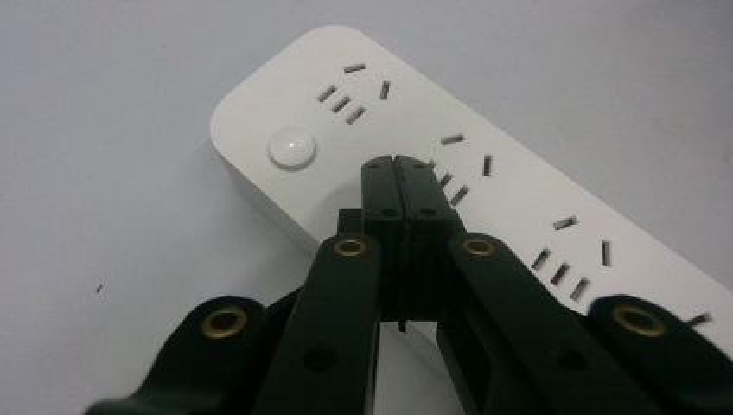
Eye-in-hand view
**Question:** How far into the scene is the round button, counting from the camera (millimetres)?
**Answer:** Around 116mm.

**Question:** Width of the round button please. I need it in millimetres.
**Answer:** Around 14mm across.

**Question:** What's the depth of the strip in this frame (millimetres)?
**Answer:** Its depth is about 116mm.

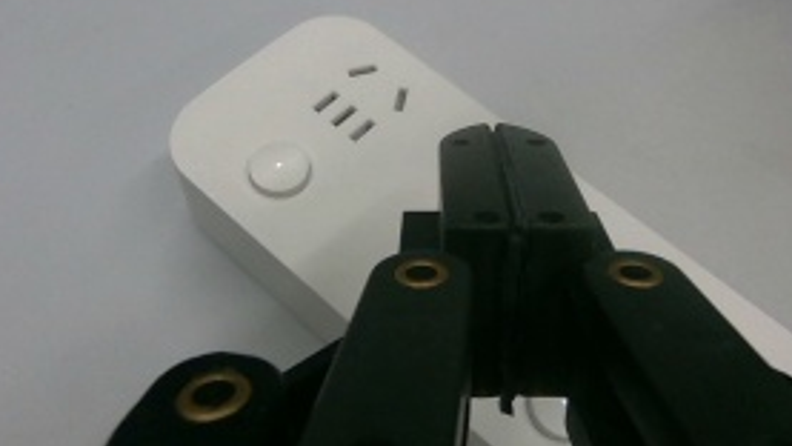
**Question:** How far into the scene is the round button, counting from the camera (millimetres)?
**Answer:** Around 149mm.

